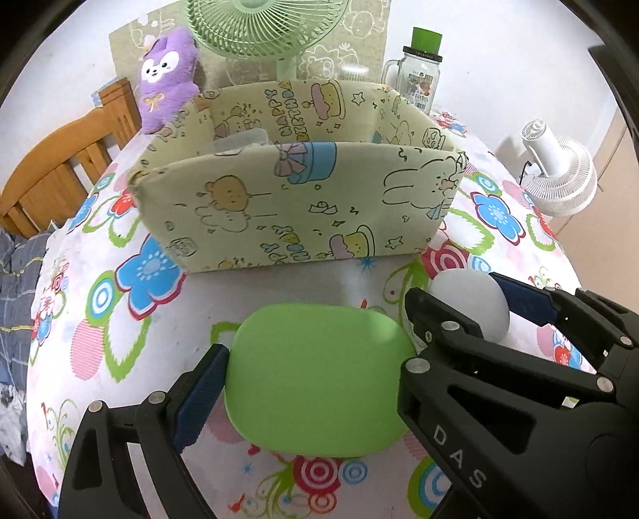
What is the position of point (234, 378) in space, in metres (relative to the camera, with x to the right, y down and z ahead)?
(-0.040, 0.045, 0.100)

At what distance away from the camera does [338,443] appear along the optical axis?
9.0 centimetres

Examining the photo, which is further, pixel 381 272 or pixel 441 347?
pixel 381 272

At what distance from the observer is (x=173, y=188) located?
0.10 m

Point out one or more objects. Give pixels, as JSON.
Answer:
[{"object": "wooden chair", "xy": [60, 171]}, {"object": "purple plush toy", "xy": [167, 76]}]

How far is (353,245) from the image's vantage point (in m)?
0.17

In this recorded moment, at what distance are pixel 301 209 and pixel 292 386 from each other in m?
0.09

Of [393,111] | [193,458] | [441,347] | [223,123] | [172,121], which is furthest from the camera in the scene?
[223,123]

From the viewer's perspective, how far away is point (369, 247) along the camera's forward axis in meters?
0.17

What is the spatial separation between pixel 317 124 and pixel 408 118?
0.10 meters

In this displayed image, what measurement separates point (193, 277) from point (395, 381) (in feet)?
0.53

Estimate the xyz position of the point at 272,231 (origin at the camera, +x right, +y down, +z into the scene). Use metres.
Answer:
(-0.030, -0.029, 0.143)

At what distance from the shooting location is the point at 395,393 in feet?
0.32

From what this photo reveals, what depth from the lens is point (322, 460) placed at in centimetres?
11.7

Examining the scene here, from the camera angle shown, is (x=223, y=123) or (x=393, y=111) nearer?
(x=393, y=111)

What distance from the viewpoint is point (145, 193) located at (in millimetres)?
96

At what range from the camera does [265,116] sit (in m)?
0.20

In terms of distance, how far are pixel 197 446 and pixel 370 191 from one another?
0.610 ft
